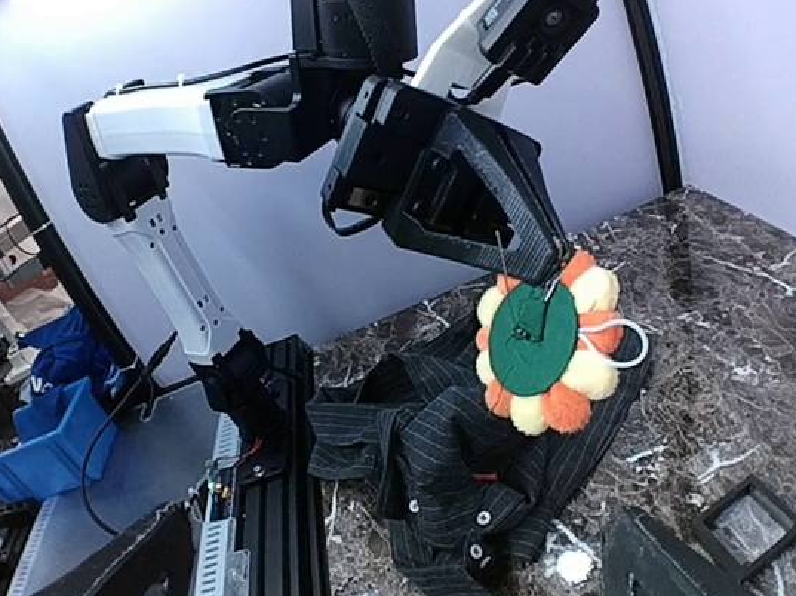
**If the gripper visits the plush toy and then comes home, is the outward part of the trip rightward as seen from the wrist camera?**
Yes

**Which half of a mirrored copy of this photo contains the plush toy, right or left?**
Left

